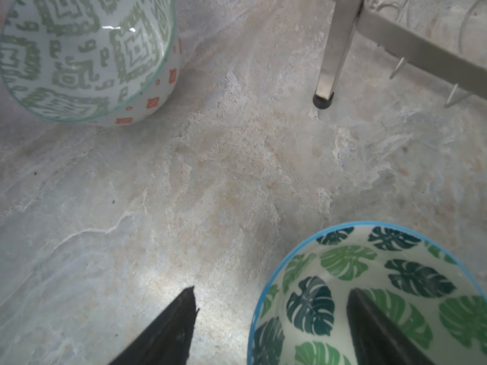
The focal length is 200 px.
From where the picture was taken, the leaf-patterned bowl at (406, 277) is about 132 mm away.
The arm's lateral step to align the jaws with the leaf-patterned bowl at (406, 277) is 89 mm to the right.
